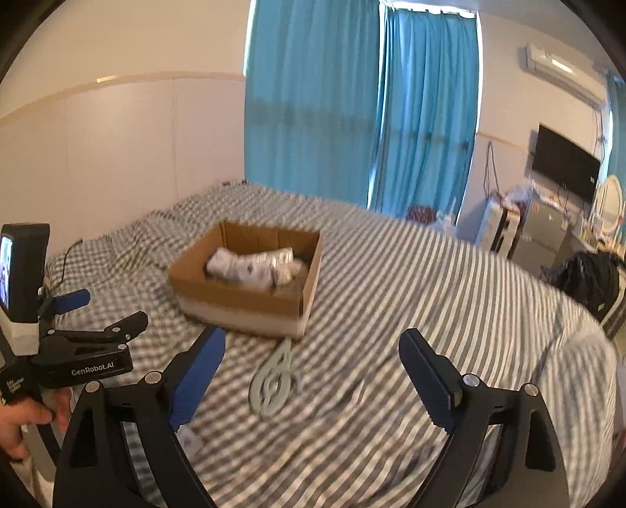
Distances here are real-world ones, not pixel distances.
As the crow flies, point column 420, row 313 to point column 203, row 129 is 35.1 inches.
Point column 286, row 154 has a depth from the camera of 49.0 inches.
In camera coordinates, point column 308, row 458 has a depth of 8.0 inches.
Measured point to point, point column 286, row 154 and point column 224, row 97 are 21.7 inches apart.
Relative to the camera, point column 420, row 313 sits at a depth of 15.4 inches.
The estimated distance from point column 308, row 458 to point column 346, row 446 is 1.8 inches.
Of point column 248, row 129 and point column 224, row 97, the one in front from the camera's view is point column 224, row 97.
Point column 203, row 129 sits 28.5 inches from the camera.
